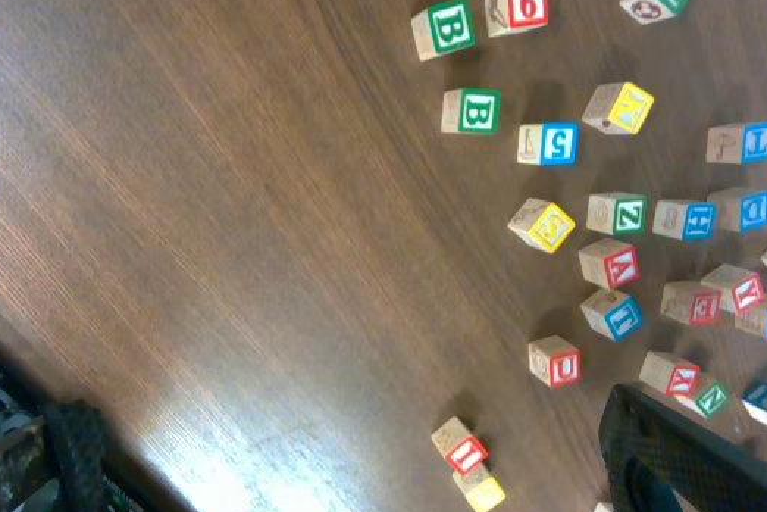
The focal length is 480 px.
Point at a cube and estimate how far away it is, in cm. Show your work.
Location: (739, 144)
Edges: (741, 124), (741, 164)
Size in pixels = 164 − 124 = 40 px
Actual size ≈ 3.2 cm
Distance = focal length × actual size ÷ size in pixels = 480 × 3.2 ÷ 40 = 38.4 cm
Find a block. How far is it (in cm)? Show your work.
Location: (622, 102)
Edges: (592, 95), (643, 121)
Size in pixels = √((643 − 592)² + (121 − 95)²) = 57 px
Actual size ≈ 4.3 cm
Distance = focal length × actual size ÷ size in pixels = 480 × 4.3 ÷ 57 = 36.2 cm
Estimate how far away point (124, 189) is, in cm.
32.9
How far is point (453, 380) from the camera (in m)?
0.422
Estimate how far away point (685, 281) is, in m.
0.445
